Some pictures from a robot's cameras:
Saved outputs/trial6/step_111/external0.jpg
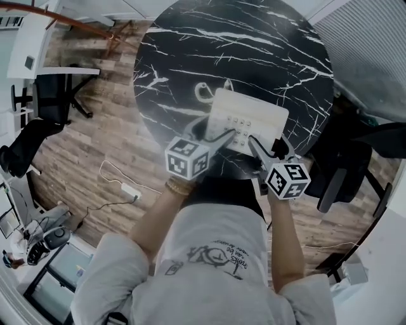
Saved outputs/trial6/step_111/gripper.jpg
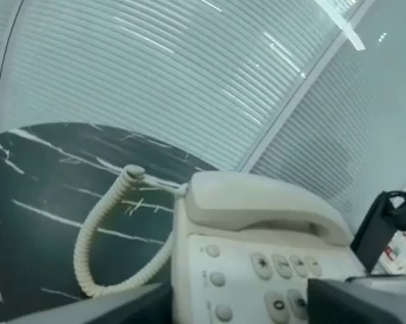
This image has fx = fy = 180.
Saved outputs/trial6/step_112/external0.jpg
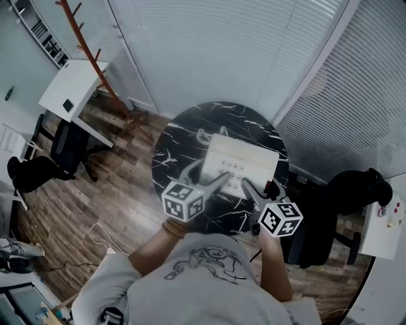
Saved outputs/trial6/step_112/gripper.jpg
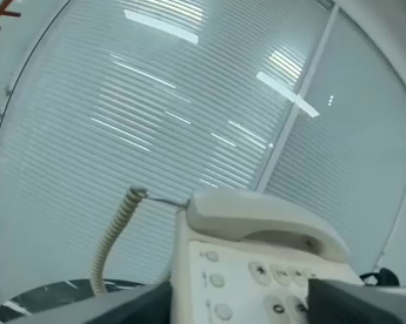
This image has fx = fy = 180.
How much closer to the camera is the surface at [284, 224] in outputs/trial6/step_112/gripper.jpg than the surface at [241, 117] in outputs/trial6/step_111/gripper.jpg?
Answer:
529 millimetres.
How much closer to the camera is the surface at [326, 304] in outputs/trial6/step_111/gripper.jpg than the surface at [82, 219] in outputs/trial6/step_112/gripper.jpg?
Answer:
541 millimetres.
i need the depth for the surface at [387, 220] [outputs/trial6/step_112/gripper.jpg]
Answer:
Approximately 826 millimetres.
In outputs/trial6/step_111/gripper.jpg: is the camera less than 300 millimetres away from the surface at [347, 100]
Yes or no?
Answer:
No.
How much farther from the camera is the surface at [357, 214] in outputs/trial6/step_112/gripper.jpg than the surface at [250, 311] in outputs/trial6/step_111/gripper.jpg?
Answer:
708 millimetres.
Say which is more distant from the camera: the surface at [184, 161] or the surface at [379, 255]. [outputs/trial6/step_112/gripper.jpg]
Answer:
The surface at [379, 255].
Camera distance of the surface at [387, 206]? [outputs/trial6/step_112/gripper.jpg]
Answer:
Approximately 823 millimetres.
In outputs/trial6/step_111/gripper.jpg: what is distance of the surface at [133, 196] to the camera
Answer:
Approximately 348 millimetres.
